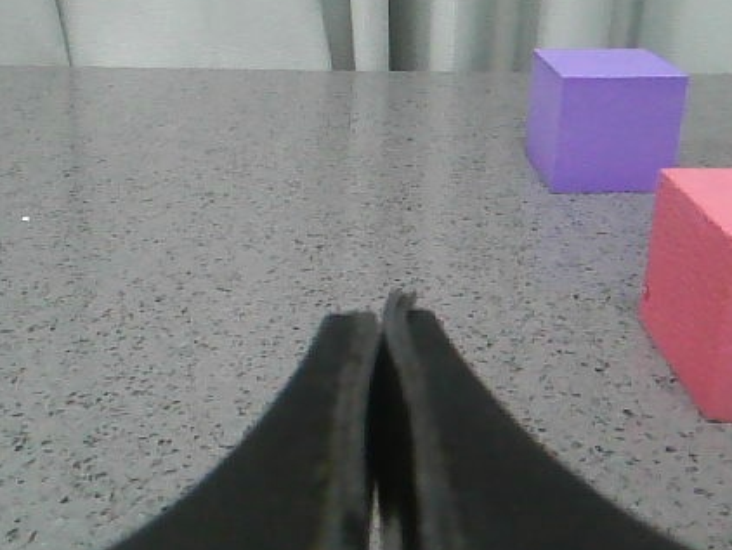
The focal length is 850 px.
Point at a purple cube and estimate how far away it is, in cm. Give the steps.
Location: (604, 122)
Endpoints: (528, 120), (680, 120)
Span in pixels = 680 - 528 = 152 px
Physical span ≈ 8.0 cm
Distance = focal length · physical span / span in pixels = 850 · 8.0 / 152 = 44.7 cm
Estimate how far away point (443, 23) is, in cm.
65.2
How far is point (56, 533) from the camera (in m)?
0.213
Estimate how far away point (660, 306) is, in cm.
29.0
